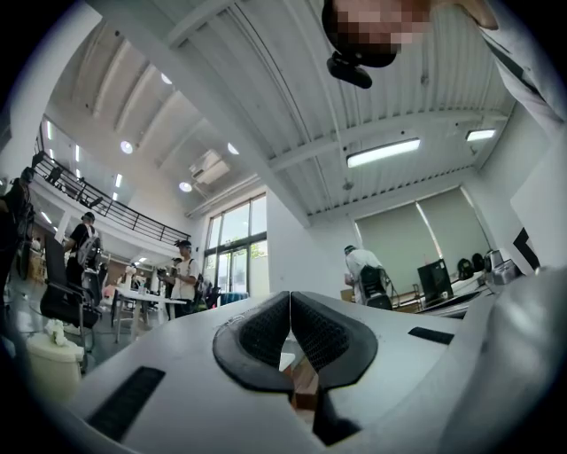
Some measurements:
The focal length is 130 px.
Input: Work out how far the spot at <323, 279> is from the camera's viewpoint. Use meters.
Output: Approximately 2.7 metres
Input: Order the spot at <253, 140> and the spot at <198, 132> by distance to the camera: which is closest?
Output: The spot at <253, 140>
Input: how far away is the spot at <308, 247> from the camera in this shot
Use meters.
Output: Approximately 3.1 metres
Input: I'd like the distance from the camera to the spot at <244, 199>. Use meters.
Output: Approximately 5.0 metres
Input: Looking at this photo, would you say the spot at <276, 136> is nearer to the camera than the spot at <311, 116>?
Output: No
